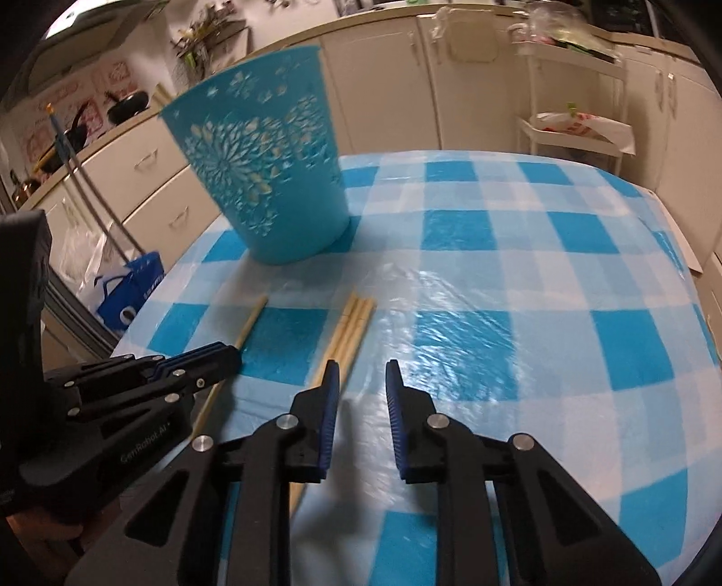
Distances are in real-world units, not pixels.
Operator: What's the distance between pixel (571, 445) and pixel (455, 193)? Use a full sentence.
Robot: distance from pixel (571, 445) to pixel (455, 193) is roughly 232 millimeters
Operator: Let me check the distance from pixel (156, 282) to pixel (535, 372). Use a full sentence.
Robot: Pixel (156, 282) and pixel (535, 372) sit about 795 millimeters from each other.
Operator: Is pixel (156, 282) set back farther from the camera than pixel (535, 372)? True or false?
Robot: True
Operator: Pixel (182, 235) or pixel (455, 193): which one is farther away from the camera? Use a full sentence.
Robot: Comparing pixel (182, 235) with pixel (455, 193), the object at greater depth is pixel (182, 235).
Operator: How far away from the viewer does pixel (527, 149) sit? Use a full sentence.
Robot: Relative to the camera, pixel (527, 149) sits at a depth of 739 millimeters.
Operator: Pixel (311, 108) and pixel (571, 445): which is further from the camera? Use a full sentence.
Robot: Of pixel (311, 108) and pixel (571, 445), the one farther from the camera is pixel (311, 108).
